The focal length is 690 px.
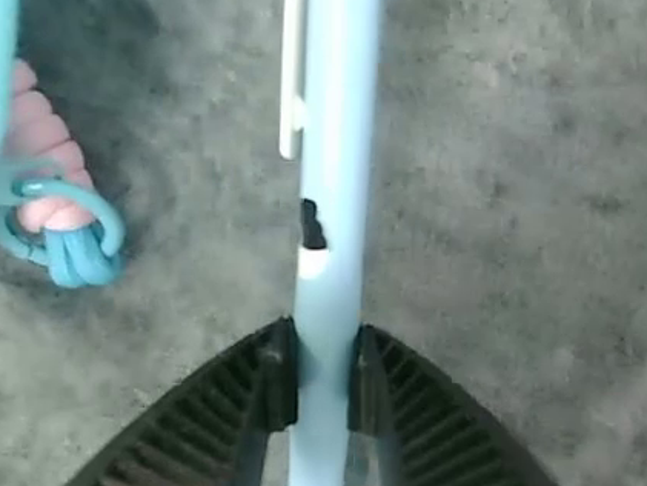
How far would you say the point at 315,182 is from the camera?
12.0 cm

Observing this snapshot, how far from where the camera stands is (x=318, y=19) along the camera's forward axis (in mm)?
112

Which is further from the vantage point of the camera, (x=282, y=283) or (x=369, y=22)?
(x=282, y=283)

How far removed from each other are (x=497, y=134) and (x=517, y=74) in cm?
1.3

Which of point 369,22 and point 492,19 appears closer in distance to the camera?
point 369,22

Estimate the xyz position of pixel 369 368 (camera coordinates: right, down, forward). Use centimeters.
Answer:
(0.8, 2.1, 11.8)

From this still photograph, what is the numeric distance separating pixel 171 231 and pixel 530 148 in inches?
2.95

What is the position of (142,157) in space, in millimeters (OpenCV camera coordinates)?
(-36, -17, 141)

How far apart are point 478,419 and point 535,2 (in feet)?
0.28

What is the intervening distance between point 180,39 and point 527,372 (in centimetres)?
9.7

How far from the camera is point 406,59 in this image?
13.9 cm

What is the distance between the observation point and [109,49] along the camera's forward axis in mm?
141

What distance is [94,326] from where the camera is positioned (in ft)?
0.47

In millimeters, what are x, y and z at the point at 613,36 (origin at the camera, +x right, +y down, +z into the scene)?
(59, -42, 137)

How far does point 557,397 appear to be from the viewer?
141mm

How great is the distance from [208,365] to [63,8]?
78 millimetres

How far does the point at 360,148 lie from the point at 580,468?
3.21 inches

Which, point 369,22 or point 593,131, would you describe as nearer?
point 369,22

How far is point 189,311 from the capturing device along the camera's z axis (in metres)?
0.14

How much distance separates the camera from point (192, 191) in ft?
0.46

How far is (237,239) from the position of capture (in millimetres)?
142
